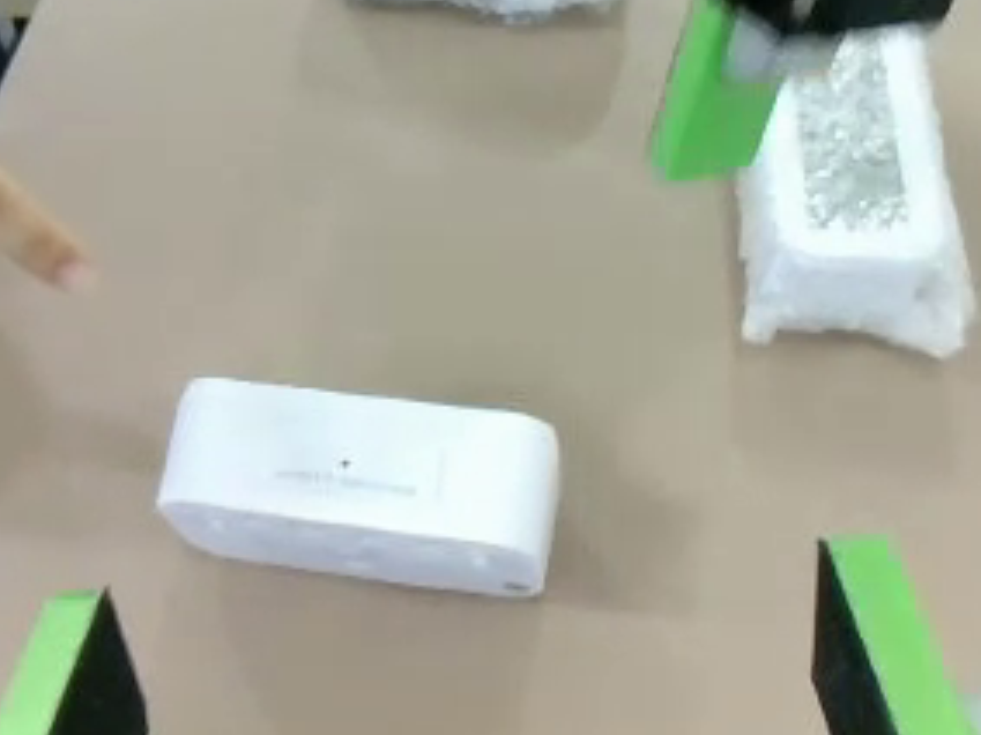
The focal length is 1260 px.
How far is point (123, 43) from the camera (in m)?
0.62
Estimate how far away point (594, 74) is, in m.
0.59
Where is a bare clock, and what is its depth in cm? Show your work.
Pixel: (358, 483)
Edge pixels: (163, 465), (556, 510)
Size in the image = √((556 - 163)² + (510 - 465)²) = 396 px
True size ≈ 13.4 cm
Depth = focal length × true size / size in the image = 1260 × 13.4 / 396 = 42.6 cm
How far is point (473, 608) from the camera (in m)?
0.46
